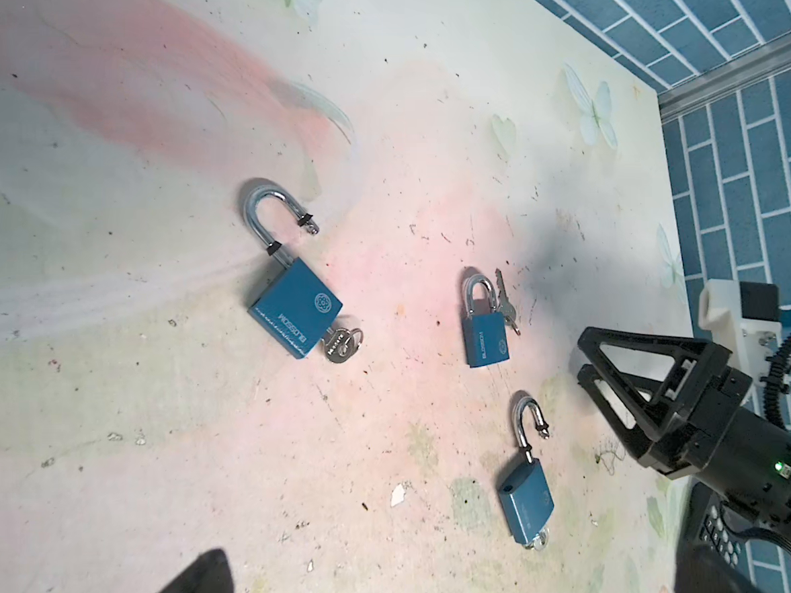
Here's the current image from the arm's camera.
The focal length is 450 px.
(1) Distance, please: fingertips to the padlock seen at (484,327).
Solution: About 9.4 inches from the padlock seen at (484,327).
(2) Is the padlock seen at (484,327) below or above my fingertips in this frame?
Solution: In the frame, the padlock seen at (484,327) is above the fingertips.
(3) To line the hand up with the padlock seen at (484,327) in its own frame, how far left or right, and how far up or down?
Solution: You'd move 1.1 inches right and 2.9 inches down.
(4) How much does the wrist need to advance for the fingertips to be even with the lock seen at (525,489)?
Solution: Something like 7.0 inches.
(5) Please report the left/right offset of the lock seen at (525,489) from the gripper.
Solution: It's 2.2 inches right.
